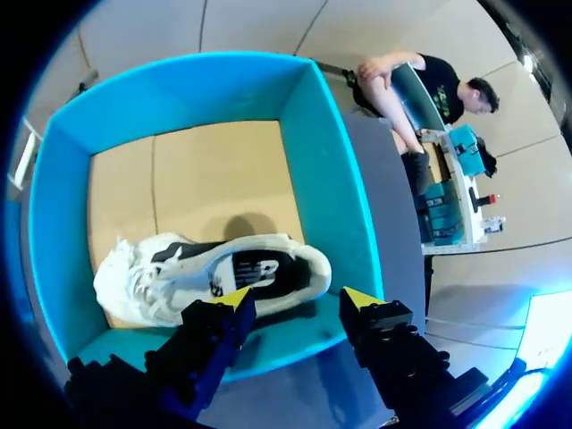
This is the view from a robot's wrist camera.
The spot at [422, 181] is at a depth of 73.7 centimeters.
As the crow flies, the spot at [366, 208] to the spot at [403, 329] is 11.5 centimeters.
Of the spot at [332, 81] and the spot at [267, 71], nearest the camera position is the spot at [267, 71].
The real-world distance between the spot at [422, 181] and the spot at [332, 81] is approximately 142.8 centimeters.
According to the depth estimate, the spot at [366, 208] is 16.3 centimeters from the camera.
